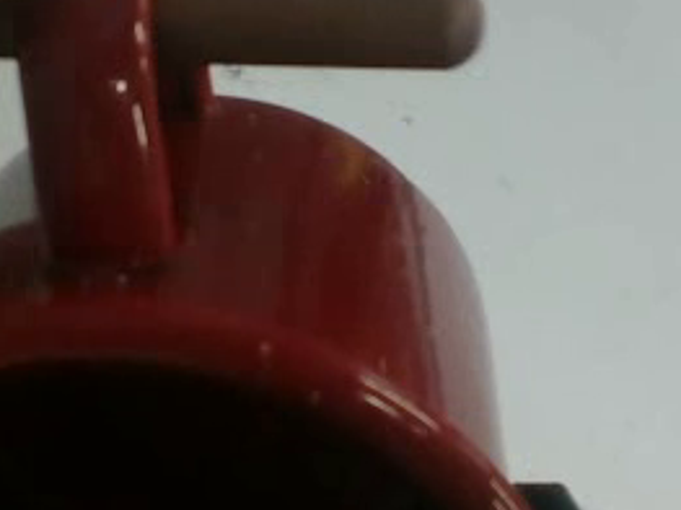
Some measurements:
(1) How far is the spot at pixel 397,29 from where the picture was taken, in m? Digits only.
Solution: 0.16
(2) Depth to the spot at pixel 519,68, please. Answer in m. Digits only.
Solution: 0.56
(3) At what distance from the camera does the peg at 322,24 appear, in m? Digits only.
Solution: 0.16
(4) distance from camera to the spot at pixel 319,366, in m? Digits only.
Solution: 0.12
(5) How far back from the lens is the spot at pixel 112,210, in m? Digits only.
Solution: 0.13
